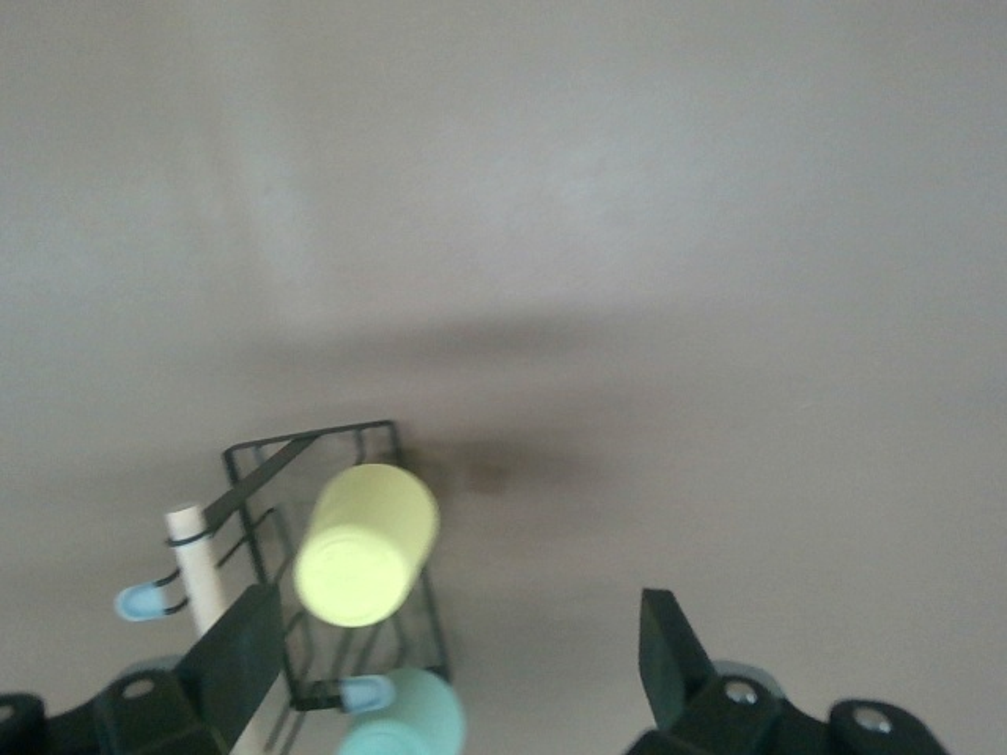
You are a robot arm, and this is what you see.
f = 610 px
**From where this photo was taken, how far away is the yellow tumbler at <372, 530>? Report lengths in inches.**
12.0 in

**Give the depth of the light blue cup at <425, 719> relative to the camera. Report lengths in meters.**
0.380 m

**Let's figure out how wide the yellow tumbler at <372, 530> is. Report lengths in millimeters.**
63 mm

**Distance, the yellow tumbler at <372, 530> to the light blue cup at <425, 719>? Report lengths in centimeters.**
15.8 cm

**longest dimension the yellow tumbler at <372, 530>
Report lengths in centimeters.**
9.4 cm

